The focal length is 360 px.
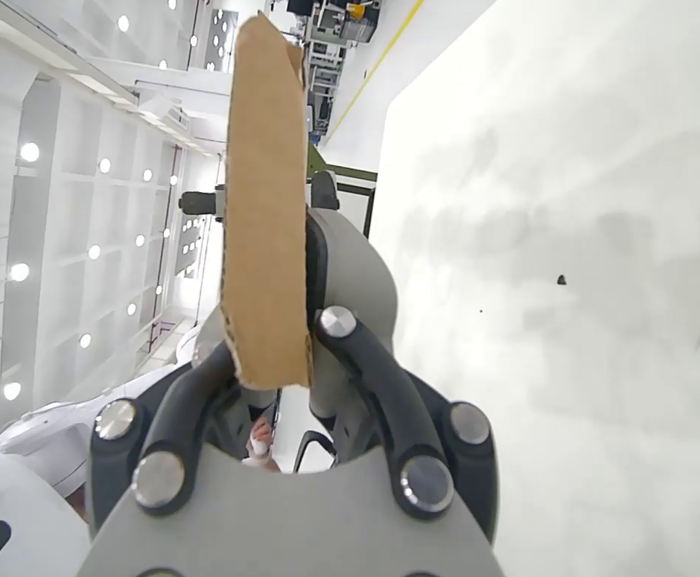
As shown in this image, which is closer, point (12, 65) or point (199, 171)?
point (12, 65)

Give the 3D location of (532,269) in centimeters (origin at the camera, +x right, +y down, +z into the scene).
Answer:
(14.6, -1.5, 30.1)

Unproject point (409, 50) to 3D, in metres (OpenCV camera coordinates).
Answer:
(0.405, -1.562, 2.168)

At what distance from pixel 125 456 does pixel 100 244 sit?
660.6 centimetres

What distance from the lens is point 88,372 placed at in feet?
18.058

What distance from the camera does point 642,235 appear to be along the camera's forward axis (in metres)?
0.211

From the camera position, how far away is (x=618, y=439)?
220 mm

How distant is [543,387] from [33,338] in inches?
234.64

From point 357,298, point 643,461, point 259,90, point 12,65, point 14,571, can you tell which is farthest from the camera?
point 12,65

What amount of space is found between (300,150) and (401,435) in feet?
0.211

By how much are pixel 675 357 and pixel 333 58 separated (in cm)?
488.1

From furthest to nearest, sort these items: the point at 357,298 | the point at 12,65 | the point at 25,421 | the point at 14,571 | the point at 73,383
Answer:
the point at 73,383, the point at 12,65, the point at 25,421, the point at 14,571, the point at 357,298

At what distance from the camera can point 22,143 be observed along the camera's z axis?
145.25 inches

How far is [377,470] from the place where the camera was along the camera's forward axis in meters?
0.067

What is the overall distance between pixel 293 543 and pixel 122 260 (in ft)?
23.219

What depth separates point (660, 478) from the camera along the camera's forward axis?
194mm

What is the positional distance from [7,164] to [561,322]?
547.7 cm

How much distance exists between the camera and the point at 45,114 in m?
3.763

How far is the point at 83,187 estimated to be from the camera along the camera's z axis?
15.279 feet

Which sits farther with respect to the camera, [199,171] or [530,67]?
[199,171]

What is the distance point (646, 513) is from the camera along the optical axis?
0.653ft

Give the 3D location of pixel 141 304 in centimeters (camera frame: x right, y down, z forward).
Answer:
(-402.0, 34.7, 649.9)

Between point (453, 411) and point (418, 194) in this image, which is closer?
point (453, 411)
